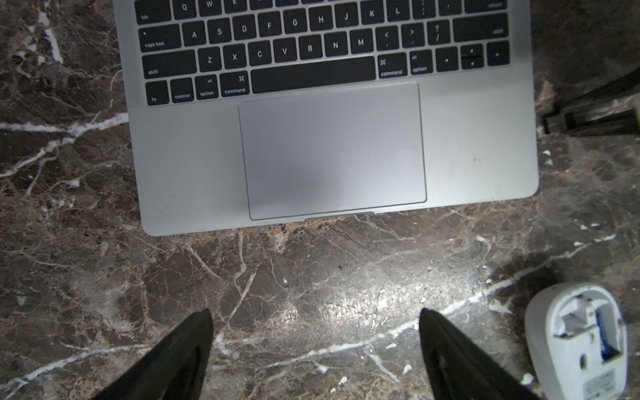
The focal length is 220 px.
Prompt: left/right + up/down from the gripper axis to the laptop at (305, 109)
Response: left: 7 millimeters, up: 65 millimeters

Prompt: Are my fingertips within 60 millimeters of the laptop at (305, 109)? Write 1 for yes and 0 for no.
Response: 0

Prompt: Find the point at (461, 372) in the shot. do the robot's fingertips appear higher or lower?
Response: higher

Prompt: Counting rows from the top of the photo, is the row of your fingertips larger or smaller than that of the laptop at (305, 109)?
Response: larger

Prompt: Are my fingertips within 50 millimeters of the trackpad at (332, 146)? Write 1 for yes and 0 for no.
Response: 0

